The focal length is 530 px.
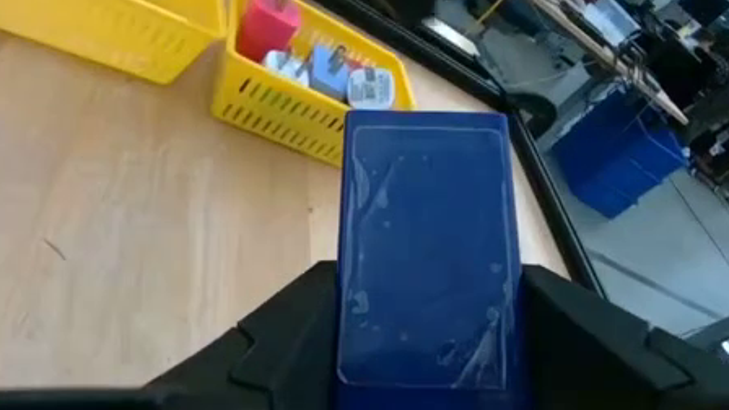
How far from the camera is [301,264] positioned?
12.17 inches

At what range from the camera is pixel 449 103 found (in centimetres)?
60.2

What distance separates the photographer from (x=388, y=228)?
97 mm

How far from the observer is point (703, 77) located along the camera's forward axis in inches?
151.49

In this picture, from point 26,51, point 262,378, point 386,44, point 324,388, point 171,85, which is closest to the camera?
point 262,378

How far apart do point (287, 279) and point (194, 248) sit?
0.177 ft

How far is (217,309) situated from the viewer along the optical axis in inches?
10.08

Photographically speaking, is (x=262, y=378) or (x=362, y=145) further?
(x=362, y=145)

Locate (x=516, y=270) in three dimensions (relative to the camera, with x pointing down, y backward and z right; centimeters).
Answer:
(1.2, -9.4, 2.7)

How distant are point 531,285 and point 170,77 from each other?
284mm

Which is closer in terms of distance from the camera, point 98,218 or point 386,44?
point 98,218

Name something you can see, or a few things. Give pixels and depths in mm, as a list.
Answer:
- blue rectangle [428,269]: 94 mm

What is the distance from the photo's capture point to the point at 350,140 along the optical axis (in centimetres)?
10.5

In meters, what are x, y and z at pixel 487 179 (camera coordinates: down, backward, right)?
(-0.005, -0.100, 0.023)

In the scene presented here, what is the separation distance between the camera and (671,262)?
3.461 m

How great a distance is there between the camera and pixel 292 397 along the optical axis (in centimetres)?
6.8

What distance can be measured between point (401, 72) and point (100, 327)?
0.959ft

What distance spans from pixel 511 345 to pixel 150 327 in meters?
0.187
